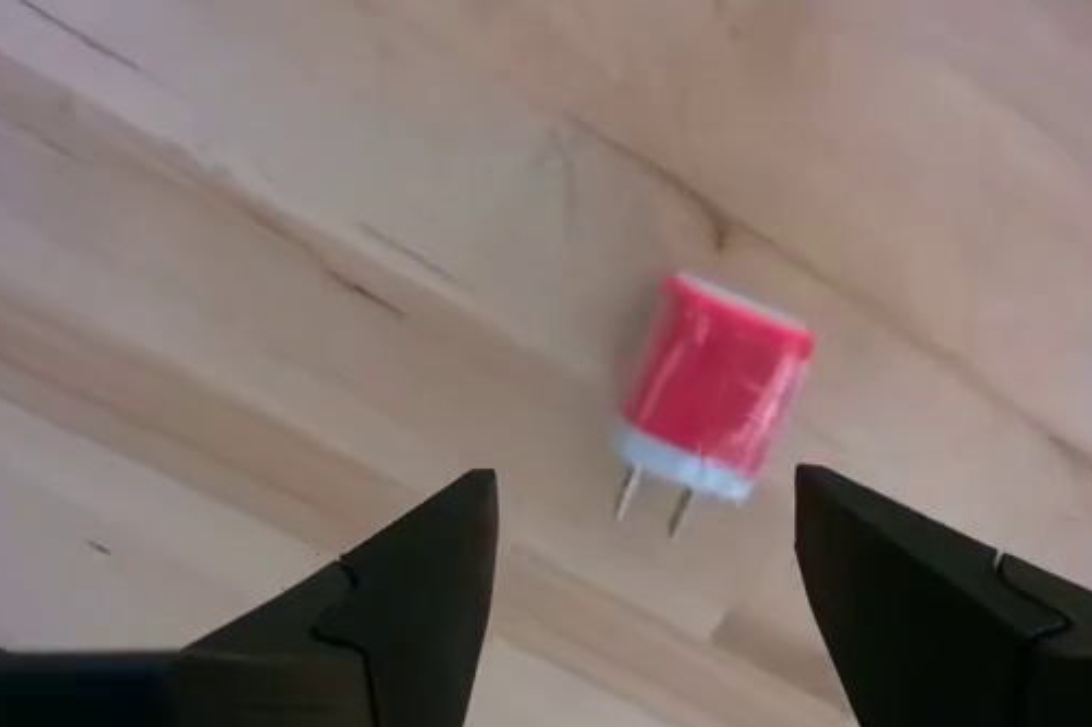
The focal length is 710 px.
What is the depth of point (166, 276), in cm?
16.1
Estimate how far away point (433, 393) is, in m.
0.166
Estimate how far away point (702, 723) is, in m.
0.188
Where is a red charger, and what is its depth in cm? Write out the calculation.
Position in the image: (730, 354)
Endpoints: (632, 388), (774, 436)
Size in the image = √((774 - 632)² + (436 - 388)²) = 150 px
True size ≈ 3.0 cm
Depth = focal length × true size / size in the image = 710 × 3.0 / 150 = 14.2 cm
